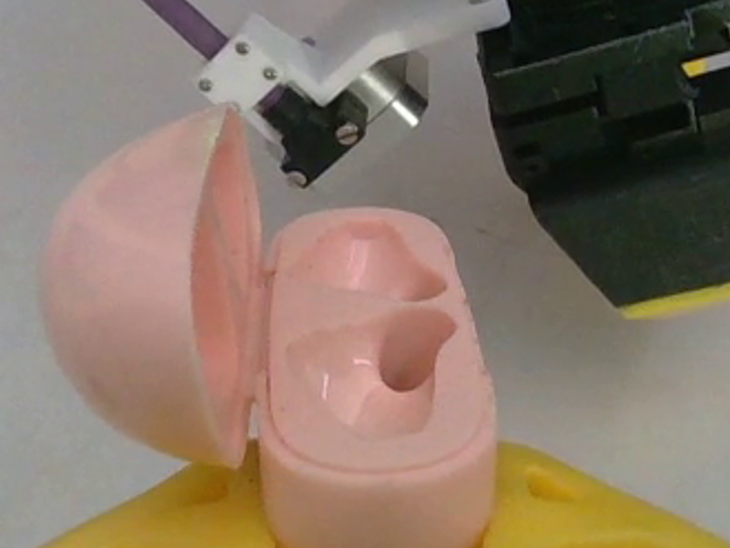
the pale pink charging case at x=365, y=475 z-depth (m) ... 0.069
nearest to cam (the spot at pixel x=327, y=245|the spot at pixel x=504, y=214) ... spot at pixel x=327, y=245
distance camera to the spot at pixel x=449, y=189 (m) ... 0.308
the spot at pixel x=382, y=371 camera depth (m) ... 0.083
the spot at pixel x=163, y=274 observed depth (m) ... 0.069
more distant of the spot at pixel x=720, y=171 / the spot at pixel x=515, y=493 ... spot at pixel x=720, y=171
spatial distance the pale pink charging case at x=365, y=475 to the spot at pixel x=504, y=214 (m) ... 0.238
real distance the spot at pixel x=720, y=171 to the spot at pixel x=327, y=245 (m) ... 0.127
